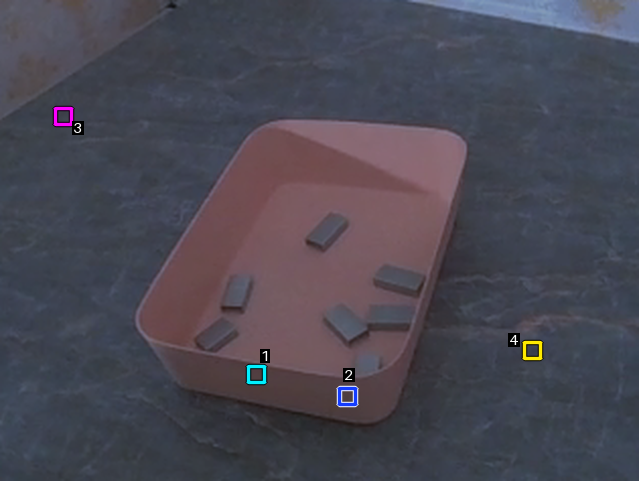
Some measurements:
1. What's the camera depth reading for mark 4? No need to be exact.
38 cm
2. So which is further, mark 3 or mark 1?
Mark 3
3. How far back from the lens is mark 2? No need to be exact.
34 cm
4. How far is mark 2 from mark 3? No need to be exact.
38 cm
